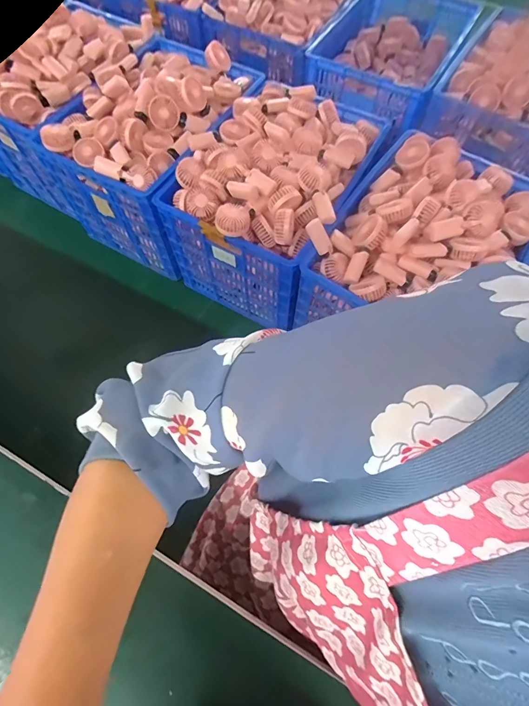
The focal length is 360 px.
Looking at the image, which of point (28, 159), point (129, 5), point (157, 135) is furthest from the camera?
point (129, 5)

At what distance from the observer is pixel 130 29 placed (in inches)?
51.18

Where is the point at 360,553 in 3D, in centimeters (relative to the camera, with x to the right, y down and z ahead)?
(4.9, 10.3, 18.4)

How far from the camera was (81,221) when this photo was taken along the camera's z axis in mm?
1376

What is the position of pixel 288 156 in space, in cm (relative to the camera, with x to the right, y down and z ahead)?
(6.7, -54.3, 98.7)

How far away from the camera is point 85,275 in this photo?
1491mm

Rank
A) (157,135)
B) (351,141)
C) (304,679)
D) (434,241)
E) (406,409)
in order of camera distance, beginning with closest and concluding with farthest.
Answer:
(406,409)
(304,679)
(434,241)
(351,141)
(157,135)

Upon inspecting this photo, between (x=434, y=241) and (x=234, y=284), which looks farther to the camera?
(x=234, y=284)

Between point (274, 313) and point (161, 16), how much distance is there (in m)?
1.40

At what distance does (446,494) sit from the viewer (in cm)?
12.8

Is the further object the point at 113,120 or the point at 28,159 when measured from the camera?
the point at 28,159

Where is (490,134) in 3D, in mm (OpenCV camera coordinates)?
(760, -735, 1204)

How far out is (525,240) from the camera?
90.4cm

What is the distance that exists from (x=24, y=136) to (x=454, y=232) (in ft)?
4.51

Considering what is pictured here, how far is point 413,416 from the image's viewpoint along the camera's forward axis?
121 mm

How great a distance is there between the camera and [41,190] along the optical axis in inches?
57.67

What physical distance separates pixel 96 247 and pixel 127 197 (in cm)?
51.6

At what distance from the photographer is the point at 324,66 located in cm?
130.7

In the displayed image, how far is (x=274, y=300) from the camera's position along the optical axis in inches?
43.63

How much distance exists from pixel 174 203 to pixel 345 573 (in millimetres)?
1012

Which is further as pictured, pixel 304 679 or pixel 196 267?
pixel 196 267

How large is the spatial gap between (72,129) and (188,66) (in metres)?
0.50

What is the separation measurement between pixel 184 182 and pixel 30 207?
3.406ft
